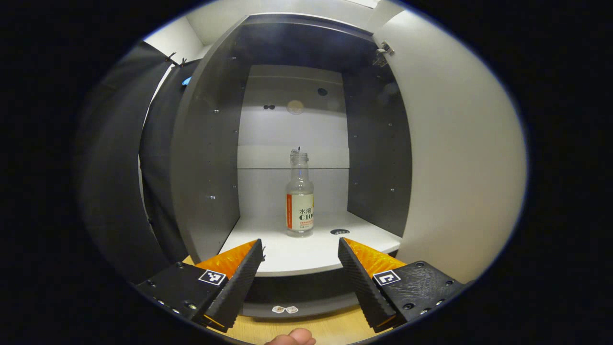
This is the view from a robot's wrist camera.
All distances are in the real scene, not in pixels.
| distance from the spot at pixel (391, 171) to the spot at pixel (211, 180) | 13 inches |
| measured depth of the spot at pixel (322, 219) | 16 inches |
| Euclidean distance the spot at pixel (275, 62) to the spot at pixel (354, 71) | 11 inches |
| farther-by the spot at pixel (275, 62) vs the spot at pixel (391, 171) | 4 inches |
| depth at the spot at pixel (400, 164) | 10 inches |
| the spot at pixel (354, 71) camera distance | 15 inches |
| the spot at pixel (430, 186) z distance from camera | 7 inches |
